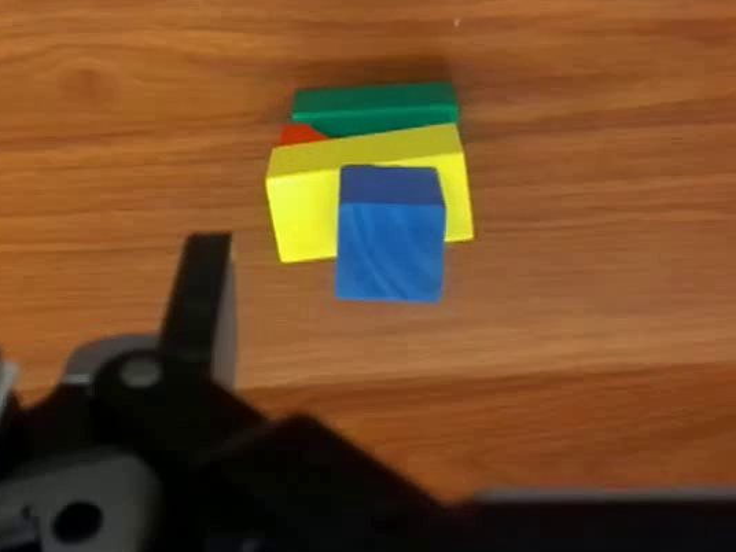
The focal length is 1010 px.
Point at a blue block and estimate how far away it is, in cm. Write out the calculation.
Location: (393, 203)
Edges: (388, 300), (393, 167)
Apparent span = √((393 - 388)² + (300 - 167)²) = 133 px
Physical span ≈ 3.8 cm
Depth = focal length × physical span / apparent span = 1010 × 3.8 / 133 = 28.9 cm
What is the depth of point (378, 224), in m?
0.26
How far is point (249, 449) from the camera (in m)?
0.09
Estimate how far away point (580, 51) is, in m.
0.37
